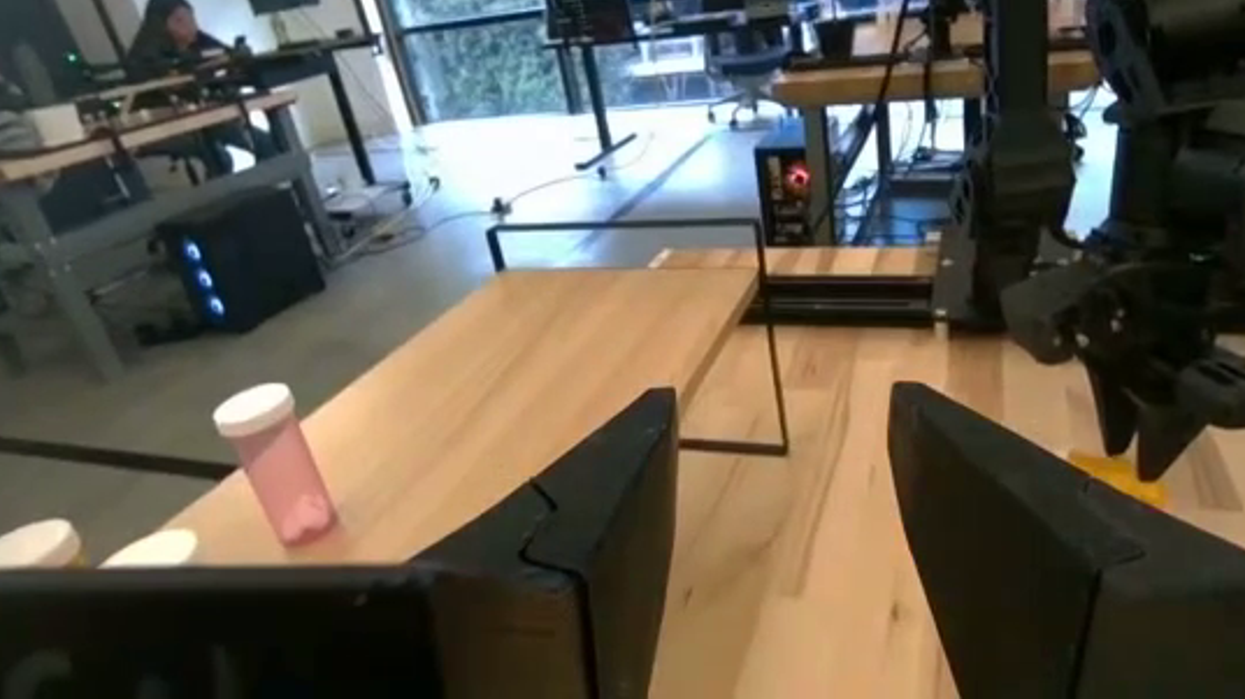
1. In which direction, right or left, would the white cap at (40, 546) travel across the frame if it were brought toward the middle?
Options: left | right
right
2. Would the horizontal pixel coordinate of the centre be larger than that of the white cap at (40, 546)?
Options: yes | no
yes
